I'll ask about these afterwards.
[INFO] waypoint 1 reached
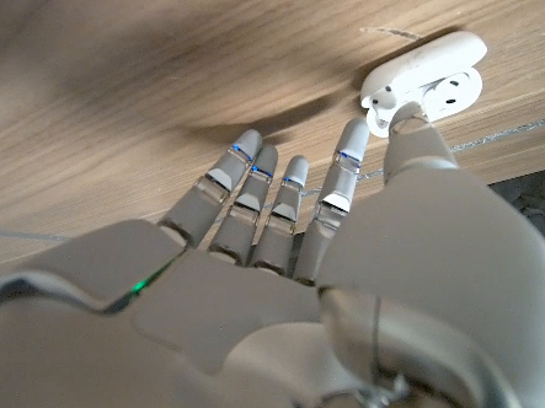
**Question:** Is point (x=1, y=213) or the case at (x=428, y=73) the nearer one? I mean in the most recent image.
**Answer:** case at (x=428, y=73)

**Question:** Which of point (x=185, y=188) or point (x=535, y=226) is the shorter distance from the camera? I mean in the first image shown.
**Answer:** point (x=185, y=188)

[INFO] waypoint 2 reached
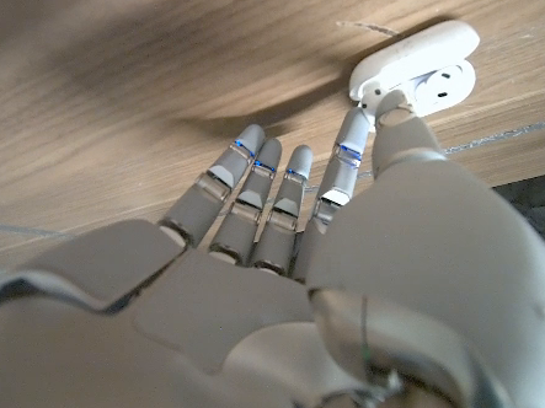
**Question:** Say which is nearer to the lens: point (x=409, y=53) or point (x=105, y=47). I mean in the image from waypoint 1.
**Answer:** point (x=105, y=47)

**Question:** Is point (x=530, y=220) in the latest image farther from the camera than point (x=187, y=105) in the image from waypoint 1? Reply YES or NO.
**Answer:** YES

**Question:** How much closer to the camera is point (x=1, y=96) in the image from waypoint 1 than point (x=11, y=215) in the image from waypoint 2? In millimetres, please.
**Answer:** 142

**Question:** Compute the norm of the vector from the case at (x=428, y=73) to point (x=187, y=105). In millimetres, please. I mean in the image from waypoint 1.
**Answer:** 129

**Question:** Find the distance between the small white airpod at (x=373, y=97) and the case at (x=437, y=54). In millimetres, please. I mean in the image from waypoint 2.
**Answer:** 35

